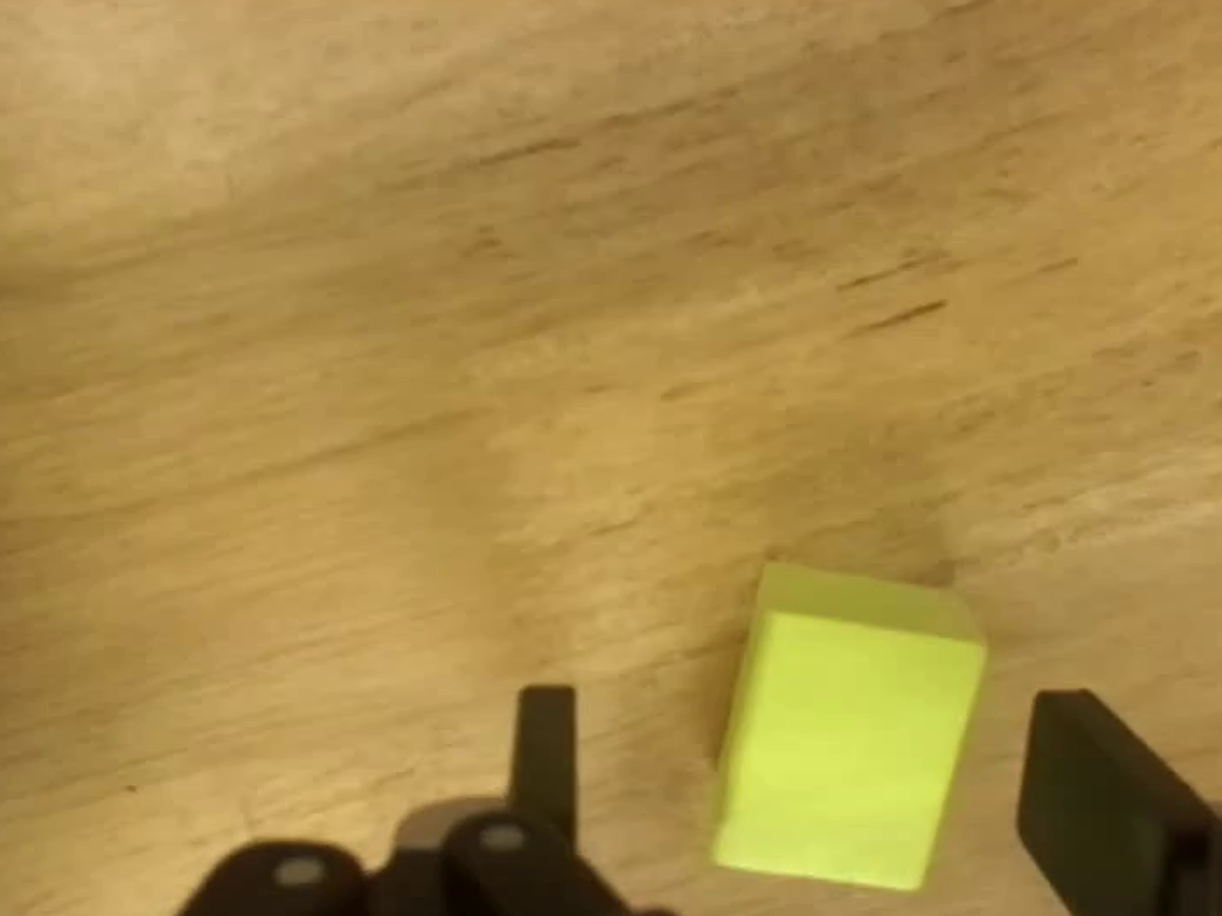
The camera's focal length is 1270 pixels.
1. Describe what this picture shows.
A bright yellow-green block sits on a wood-grained surface between the dark fingers of a gripper.
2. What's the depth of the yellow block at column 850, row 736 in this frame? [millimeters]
about 158 millimeters
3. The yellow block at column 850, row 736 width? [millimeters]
about 29 millimeters
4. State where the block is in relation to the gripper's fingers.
Between the two dark fingers
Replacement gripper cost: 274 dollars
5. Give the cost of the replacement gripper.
The replacement gripper costs 274 dollars.
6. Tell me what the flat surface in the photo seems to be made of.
It seems to be made of wood.
